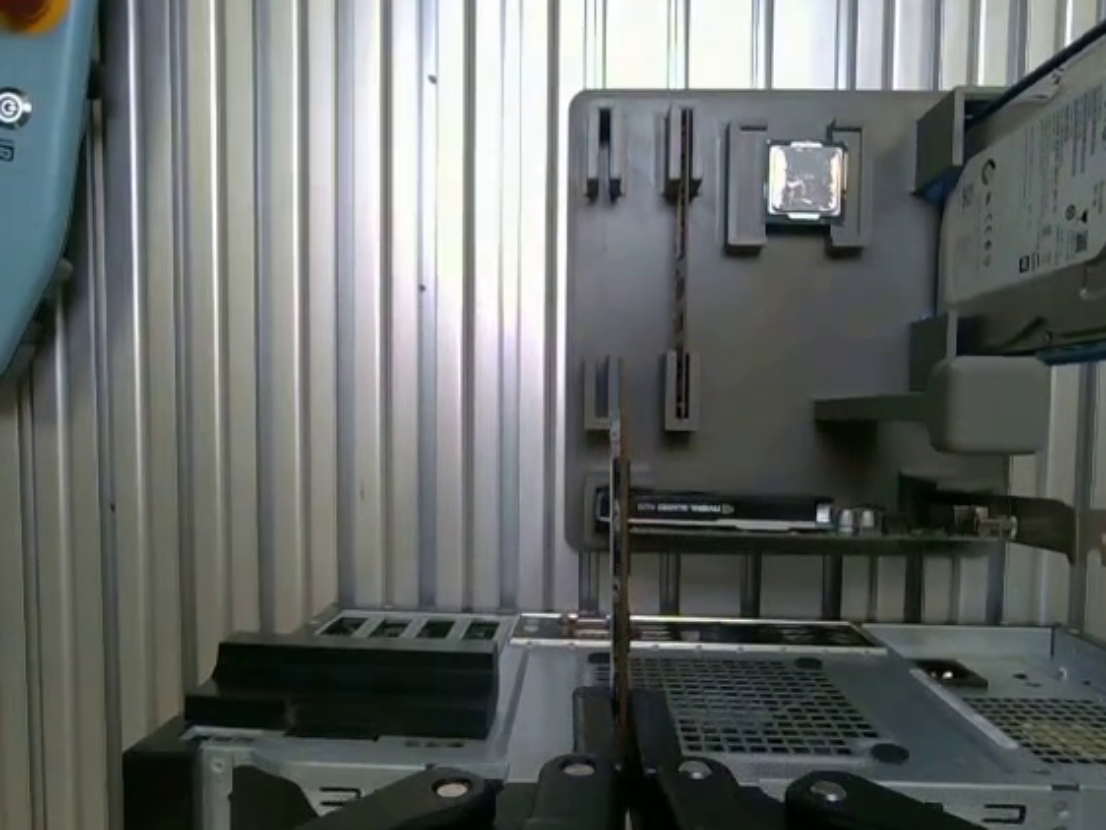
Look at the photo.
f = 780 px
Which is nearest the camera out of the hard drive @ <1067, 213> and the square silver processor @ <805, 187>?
The hard drive.
